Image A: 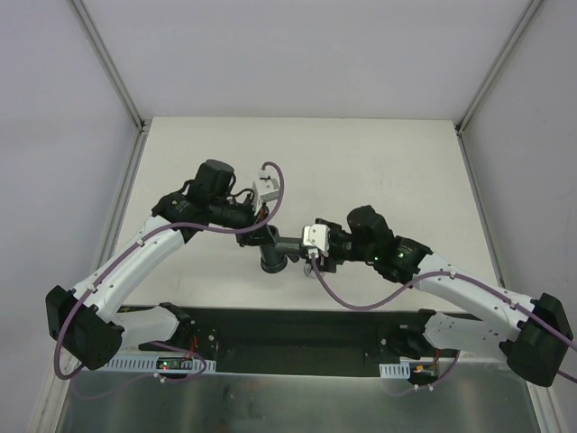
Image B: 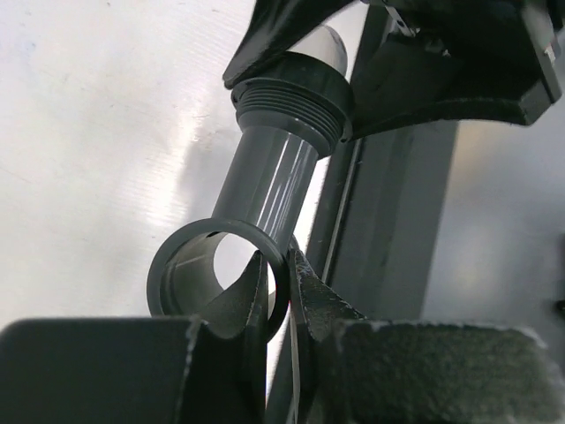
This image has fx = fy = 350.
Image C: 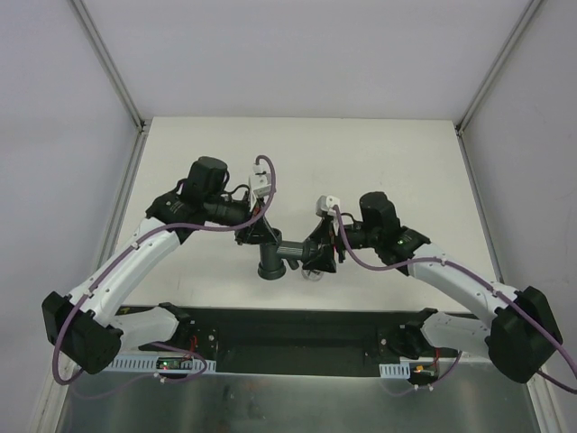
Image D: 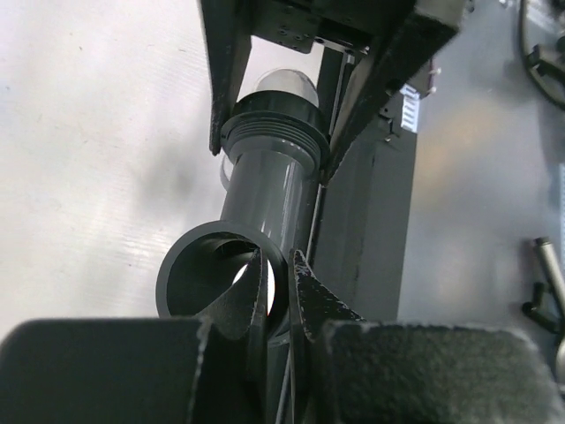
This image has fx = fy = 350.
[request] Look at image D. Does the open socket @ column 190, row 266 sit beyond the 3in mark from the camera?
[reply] yes
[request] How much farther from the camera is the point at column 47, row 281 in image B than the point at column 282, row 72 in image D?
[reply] 2.8in
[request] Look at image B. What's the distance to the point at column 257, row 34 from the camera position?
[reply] 6.7in
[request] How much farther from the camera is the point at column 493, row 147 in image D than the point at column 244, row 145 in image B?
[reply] 15.4in
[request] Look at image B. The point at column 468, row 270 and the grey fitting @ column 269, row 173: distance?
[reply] 15.4in
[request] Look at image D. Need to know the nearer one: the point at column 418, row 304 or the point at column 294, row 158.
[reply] the point at column 294, row 158
